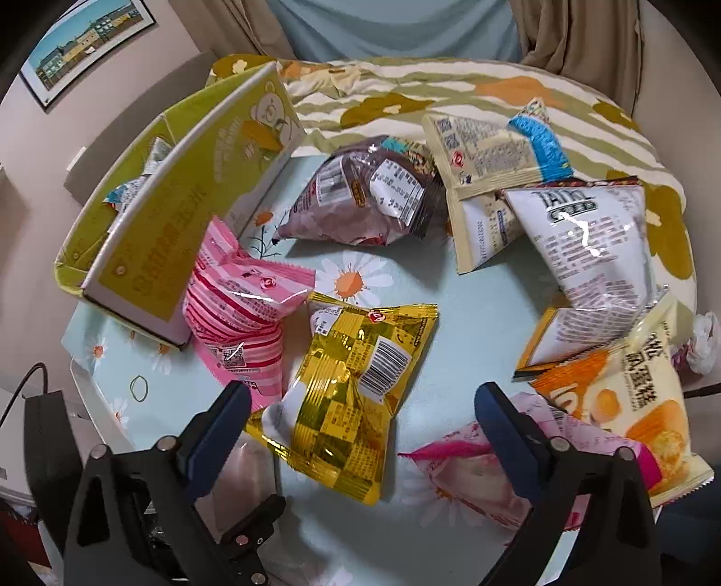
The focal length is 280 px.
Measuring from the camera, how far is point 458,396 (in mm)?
151

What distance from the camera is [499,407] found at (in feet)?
0.28

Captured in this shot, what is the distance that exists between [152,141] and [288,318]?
39.7 centimetres

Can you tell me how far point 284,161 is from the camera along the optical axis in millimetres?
284

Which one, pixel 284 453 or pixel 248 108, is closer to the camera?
pixel 284 453

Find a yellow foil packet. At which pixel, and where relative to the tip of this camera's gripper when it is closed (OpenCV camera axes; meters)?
(352, 383), offset (-0.005, -0.001, -0.005)

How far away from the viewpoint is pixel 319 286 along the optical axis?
207 millimetres

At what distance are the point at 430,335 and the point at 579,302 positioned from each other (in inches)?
3.71

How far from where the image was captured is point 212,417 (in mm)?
78

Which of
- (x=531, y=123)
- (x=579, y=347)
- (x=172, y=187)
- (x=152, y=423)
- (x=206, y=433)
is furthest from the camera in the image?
(x=152, y=423)

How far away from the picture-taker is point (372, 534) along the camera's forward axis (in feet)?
0.41

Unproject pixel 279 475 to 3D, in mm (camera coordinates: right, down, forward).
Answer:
(-55, 113, 155)

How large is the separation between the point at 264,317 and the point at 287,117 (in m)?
0.26

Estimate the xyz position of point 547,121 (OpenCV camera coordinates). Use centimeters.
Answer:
(13.3, -13.2, 12.8)

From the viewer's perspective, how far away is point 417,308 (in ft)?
0.56

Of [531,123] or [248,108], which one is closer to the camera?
[531,123]

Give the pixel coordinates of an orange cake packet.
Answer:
(640,397)

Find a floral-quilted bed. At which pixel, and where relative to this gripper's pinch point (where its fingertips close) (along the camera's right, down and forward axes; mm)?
[451,86], offset (272, -705, 473)

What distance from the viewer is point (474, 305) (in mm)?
171

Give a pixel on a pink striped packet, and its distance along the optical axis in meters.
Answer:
[235,307], 0.141 meters

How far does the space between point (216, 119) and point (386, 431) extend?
26.7cm

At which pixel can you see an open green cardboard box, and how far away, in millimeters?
[180, 203], 176 millimeters
